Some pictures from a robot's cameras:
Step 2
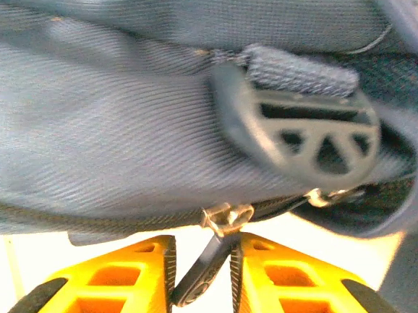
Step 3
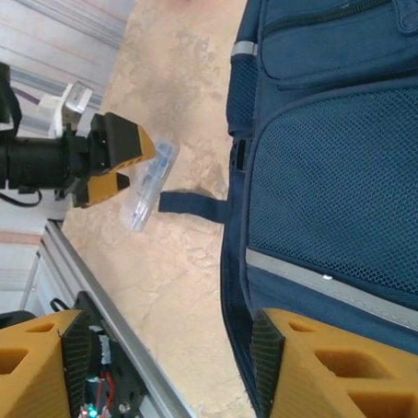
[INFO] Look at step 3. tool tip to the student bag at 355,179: 137 mm
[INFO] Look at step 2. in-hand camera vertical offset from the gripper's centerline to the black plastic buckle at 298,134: Up: 45 mm
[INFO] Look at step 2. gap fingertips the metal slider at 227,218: 27 mm
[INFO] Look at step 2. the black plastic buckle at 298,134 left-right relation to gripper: Right
